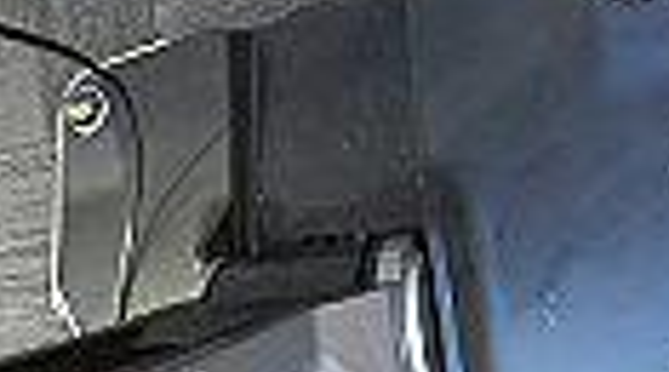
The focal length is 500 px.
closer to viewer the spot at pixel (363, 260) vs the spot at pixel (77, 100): spot at pixel (363, 260)
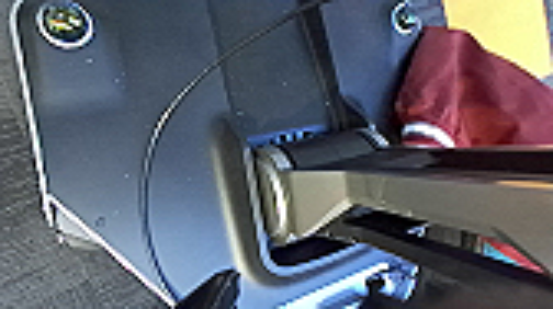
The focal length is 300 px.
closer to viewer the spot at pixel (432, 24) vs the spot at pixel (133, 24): spot at pixel (133, 24)
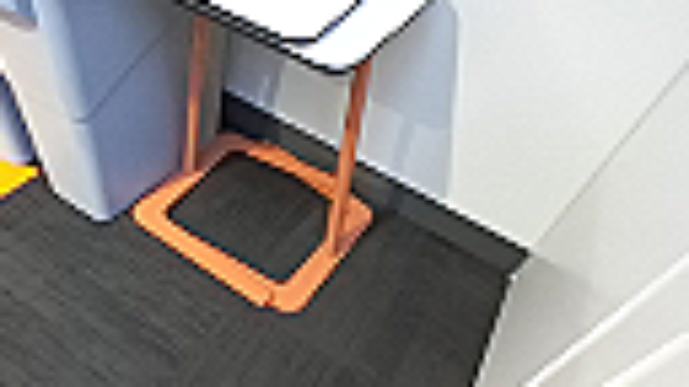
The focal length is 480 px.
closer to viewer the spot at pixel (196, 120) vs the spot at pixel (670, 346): spot at pixel (670, 346)
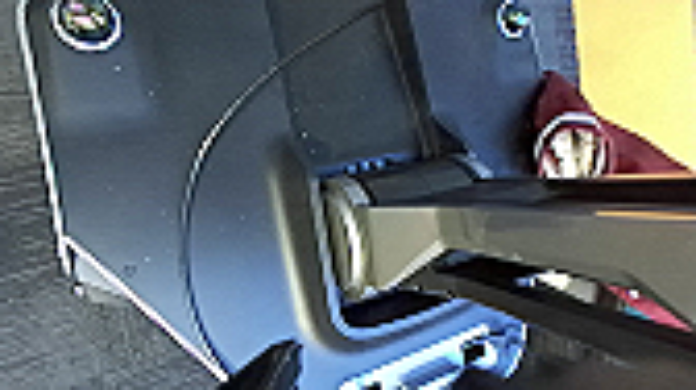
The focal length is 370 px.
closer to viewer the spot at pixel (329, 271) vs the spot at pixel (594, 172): spot at pixel (329, 271)
